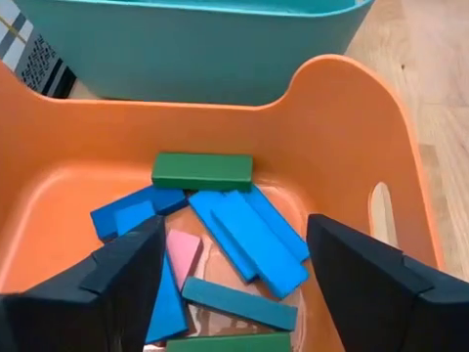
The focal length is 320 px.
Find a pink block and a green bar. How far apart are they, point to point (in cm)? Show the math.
Pink block: pixel (182, 256), depth ≈ 22.4 cm
Green bar: pixel (201, 170), depth ≈ 24.3 cm
Difference in the image plane ≈ 6.3 cm
Depth difference = 24.3 − 22.4 = 1.9 cm
Total distance = √(difference in the image plane² + depth difference²) = √(6.3² + 1.9²) = 6.6 cm
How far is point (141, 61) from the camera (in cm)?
24.7
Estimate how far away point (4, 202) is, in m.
0.242
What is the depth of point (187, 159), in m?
0.250
